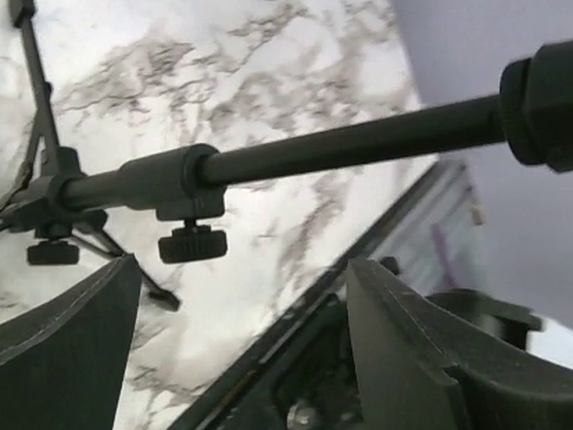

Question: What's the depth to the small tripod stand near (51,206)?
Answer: about 8.5 inches

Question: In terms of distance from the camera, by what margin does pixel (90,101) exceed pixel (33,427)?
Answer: about 9.0 inches

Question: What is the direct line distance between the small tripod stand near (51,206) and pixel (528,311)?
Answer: about 12.4 inches

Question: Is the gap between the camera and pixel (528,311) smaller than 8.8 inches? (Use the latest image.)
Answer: no

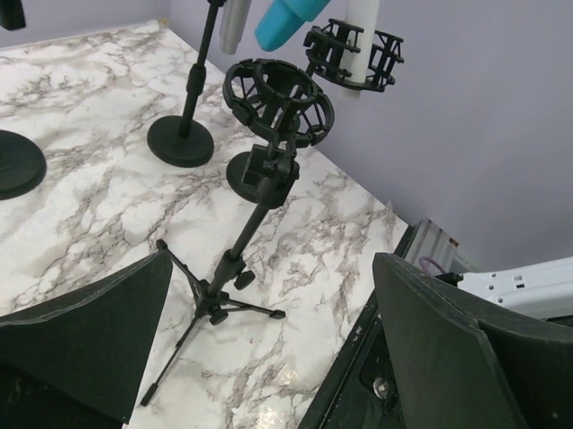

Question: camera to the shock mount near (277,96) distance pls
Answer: about 10.2 inches

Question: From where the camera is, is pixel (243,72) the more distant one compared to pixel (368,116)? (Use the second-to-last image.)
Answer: no

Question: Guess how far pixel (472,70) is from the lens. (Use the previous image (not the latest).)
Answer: about 24.0 inches

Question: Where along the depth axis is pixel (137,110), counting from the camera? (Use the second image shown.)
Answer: about 23.6 inches

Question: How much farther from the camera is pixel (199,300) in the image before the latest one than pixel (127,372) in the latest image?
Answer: 10.0 inches

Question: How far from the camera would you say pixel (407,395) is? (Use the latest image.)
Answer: about 4.3 inches

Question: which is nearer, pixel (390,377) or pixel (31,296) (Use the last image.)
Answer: pixel (31,296)

